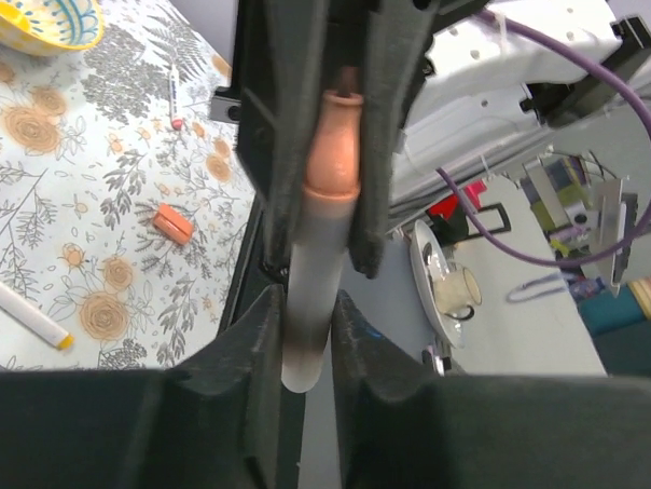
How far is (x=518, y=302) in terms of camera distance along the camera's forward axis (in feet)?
8.25

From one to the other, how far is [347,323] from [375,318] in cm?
62.3

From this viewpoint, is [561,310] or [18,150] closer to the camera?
[18,150]

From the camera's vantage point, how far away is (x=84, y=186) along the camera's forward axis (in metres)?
0.37

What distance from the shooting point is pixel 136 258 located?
38.0 cm

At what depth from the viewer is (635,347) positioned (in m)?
2.03

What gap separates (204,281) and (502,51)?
1.101 ft

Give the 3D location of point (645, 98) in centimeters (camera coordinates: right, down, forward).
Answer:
(49.1, -22.3, 65.9)

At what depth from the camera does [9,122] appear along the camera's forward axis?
33.3 centimetres

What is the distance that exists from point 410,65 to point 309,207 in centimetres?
4.9

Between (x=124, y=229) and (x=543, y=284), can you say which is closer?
(x=124, y=229)

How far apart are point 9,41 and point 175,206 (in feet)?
0.64

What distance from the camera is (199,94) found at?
0.57m

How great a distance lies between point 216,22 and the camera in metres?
0.67

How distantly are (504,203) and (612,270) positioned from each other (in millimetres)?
1624

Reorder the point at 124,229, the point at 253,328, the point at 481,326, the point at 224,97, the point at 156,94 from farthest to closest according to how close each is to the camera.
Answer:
the point at 481,326, the point at 156,94, the point at 124,229, the point at 224,97, the point at 253,328

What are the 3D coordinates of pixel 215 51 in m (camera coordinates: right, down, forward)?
(-0.174, -0.304, 0.657)

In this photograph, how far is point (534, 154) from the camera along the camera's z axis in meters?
0.79

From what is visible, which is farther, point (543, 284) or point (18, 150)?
point (543, 284)

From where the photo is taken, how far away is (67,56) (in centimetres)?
41.1

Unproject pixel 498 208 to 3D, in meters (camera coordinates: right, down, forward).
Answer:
(0.849, -0.174, 2.101)

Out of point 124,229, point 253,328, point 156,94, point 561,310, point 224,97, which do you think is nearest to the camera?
point 253,328

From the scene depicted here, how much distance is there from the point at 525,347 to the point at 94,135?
7.957 feet
